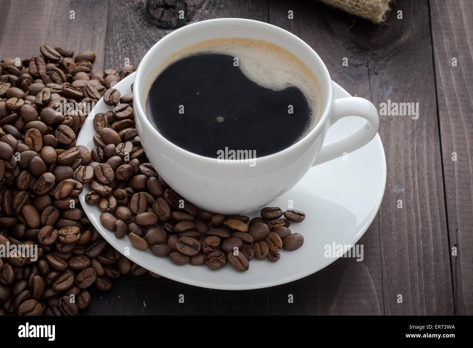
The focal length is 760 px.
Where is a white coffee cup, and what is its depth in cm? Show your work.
Position in the image: (267, 169)
Edge pixels: (136, 124), (375, 133)
Size in the image = √((375 - 136)² + (133 - 124)²) = 239 px
Physical size ≈ 11.4 cm
Depth = focal length · physical size / size in the image = 760 · 11.4 / 239 = 36.3 cm
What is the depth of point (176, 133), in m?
0.357
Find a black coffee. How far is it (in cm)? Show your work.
Position in the image: (227, 106)
Edge pixels: (149, 94), (313, 117)
Size in the image = √((313 - 149)² + (117 - 94)²) = 166 px
Physical size ≈ 8.0 cm
Depth = focal length · physical size / size in the image = 760 · 8.0 / 166 = 36.6 cm
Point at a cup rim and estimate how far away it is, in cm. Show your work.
Position in the image: (211, 159)
Edge pixels: (134, 80), (330, 104)
Size in the image = √((330 - 134)² + (104 - 80)²) = 197 px
Physical size ≈ 9.2 cm
Depth = focal length · physical size / size in the image = 760 · 9.2 / 197 = 35.5 cm
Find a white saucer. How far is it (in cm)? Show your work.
Position in the image: (316, 196)
Edge pixels: (108, 241), (382, 196)
Size in the image = √((382 - 108)² + (241 - 196)²) = 278 px
Physical size ≈ 14.2 cm
Depth = focal length · physical size / size in the image = 760 · 14.2 / 278 = 38.8 cm
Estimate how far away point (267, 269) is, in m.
0.371
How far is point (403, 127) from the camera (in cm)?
46.3
